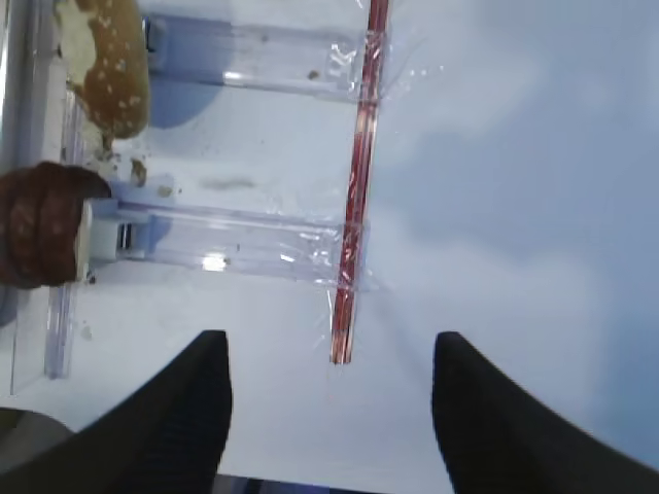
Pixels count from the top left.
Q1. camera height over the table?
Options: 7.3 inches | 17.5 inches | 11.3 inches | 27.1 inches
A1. 11.3 inches

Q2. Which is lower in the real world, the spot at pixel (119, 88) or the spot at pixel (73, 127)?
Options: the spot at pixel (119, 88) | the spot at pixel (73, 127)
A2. the spot at pixel (73, 127)

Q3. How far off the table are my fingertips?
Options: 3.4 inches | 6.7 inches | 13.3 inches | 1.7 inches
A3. 6.7 inches

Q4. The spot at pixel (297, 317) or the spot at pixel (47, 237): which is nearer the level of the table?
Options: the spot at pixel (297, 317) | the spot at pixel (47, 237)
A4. the spot at pixel (297, 317)

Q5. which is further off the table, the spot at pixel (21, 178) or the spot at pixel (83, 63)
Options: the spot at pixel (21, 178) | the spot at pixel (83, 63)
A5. the spot at pixel (83, 63)

